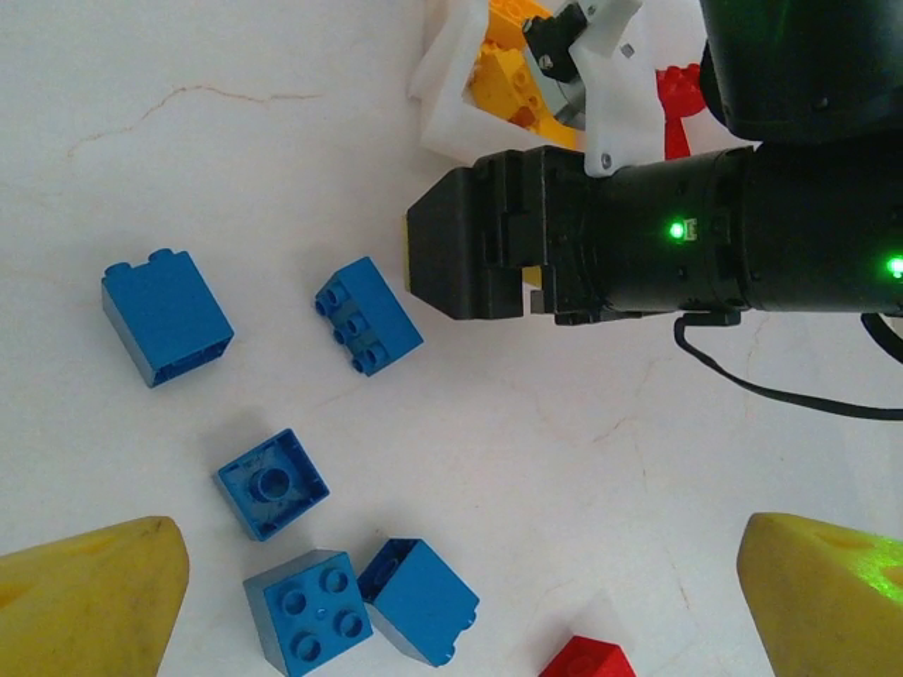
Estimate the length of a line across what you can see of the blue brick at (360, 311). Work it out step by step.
True size ≈ 4.6 cm
Edge pixels: (336, 274), (393, 361)
Size in pixels = √((393 - 336)² + (361 - 274)²) = 104 px
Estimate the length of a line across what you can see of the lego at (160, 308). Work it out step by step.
True size ≈ 4.5 cm
Edge pixels: (137, 267), (195, 367)
Size in pixels = √((195 - 137)² + (367 - 267)²) = 116 px
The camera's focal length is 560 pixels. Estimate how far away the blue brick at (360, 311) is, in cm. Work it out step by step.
Distance = focal length × true size / size in pixels = 560 × 4.6 / 104 = 24.8 cm
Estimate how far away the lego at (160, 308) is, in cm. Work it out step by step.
Distance = focal length × true size / size in pixels = 560 × 4.5 / 116 = 21.7 cm
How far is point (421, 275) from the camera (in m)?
0.235
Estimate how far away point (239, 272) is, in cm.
25.3
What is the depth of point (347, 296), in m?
0.247
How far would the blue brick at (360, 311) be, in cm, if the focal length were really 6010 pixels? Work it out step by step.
Distance = focal length × true size / size in pixels = 6010 × 4.6 / 104 = 265.8 cm
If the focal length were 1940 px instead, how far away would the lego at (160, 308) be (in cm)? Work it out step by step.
Distance = focal length × true size / size in pixels = 1940 × 4.5 / 116 = 75.3 cm
